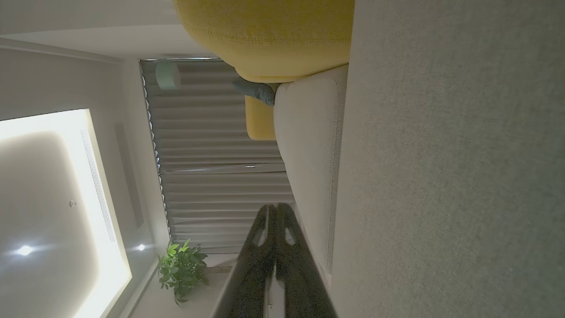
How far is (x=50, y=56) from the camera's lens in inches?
91.42

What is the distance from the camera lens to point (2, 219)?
1.85 metres

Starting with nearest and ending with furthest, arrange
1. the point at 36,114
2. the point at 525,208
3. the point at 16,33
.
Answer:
1. the point at 525,208
2. the point at 16,33
3. the point at 36,114

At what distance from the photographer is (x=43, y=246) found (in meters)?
2.22

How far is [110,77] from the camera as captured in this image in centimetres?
328.7

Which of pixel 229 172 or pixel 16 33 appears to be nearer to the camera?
pixel 16 33

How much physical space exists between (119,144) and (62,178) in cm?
99.8

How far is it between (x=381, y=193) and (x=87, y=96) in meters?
3.47

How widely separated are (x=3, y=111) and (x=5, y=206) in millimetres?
726

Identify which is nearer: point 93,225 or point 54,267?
point 54,267

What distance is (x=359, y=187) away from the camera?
31.2 cm

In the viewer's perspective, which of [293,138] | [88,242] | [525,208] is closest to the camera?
[525,208]

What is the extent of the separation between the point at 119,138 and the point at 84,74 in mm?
891

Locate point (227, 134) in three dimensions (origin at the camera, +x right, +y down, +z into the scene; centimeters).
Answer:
(-79.5, -34.2, 386.6)

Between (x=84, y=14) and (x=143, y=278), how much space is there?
11.386 feet

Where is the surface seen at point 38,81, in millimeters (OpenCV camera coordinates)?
(-2068, -664, 2185)

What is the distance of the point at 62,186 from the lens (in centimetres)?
251.7

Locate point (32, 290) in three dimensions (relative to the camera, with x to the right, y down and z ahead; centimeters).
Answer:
(-219.9, 114.1, 204.2)

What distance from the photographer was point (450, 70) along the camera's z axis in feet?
0.56

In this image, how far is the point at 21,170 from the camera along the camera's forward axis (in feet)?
6.79

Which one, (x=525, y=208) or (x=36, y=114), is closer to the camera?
(x=525, y=208)

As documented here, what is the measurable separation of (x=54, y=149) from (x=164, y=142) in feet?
4.79

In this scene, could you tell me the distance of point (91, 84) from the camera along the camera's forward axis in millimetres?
2904
